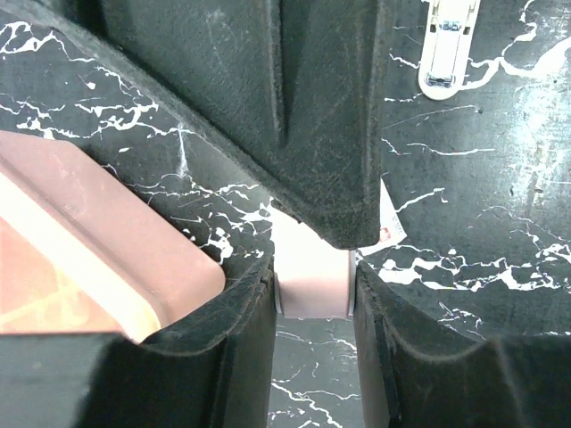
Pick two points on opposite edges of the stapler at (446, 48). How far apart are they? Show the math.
True span ≈ 2.7 cm
Opposite edges: (423, 44), (468, 52)
Span in pixels = √((468 − 423)² + (52 − 44)²) = 46 px
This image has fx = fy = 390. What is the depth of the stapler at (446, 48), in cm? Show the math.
Depth = focal length × true span / span in pixels = 390 × 2.7 / 46 = 22.9 cm
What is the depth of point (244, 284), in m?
0.110
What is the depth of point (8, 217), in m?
0.199
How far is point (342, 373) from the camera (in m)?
0.295
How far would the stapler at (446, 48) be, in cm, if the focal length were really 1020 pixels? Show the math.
Depth = focal length × true span / span in pixels = 1020 × 2.7 / 46 = 59.9 cm
